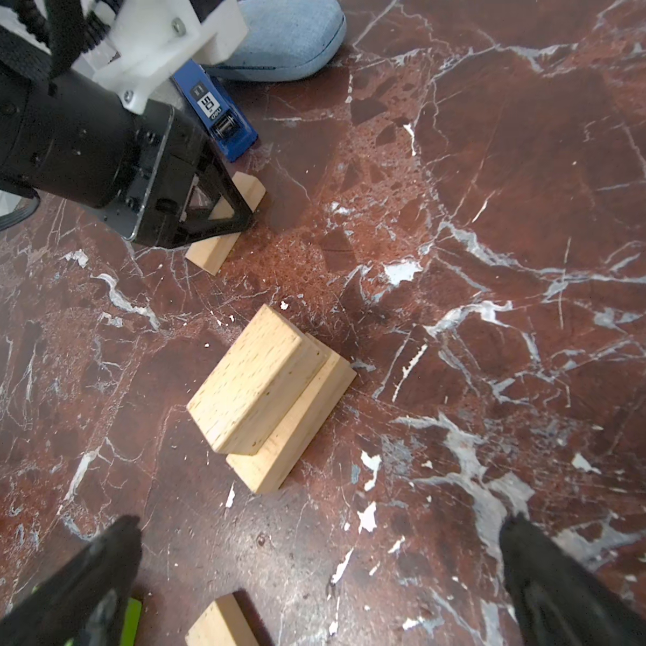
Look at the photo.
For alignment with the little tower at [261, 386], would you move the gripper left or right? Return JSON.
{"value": "left"}
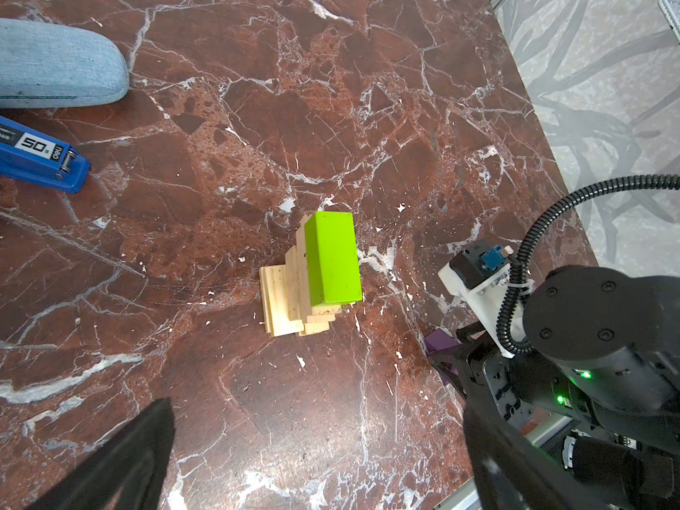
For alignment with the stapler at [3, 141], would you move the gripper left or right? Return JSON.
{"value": "left"}
